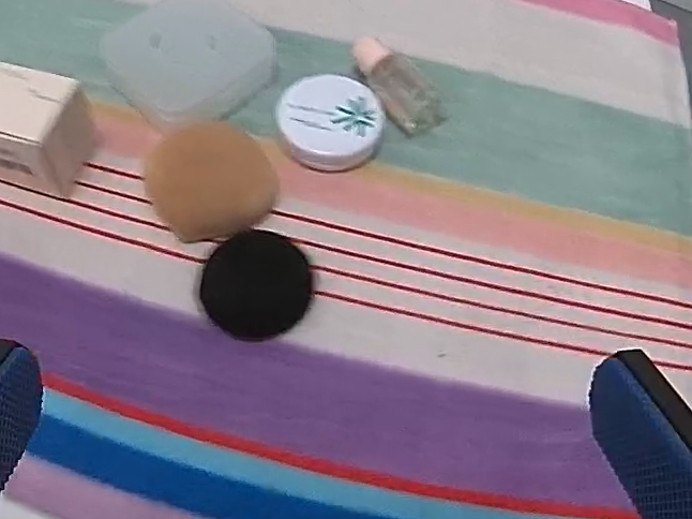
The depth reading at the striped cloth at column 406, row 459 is 0.263m.
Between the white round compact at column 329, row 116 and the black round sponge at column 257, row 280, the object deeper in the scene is the white round compact.
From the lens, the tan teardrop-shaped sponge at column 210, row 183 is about 0.326m away.
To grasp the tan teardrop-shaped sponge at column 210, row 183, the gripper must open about 0.063m.
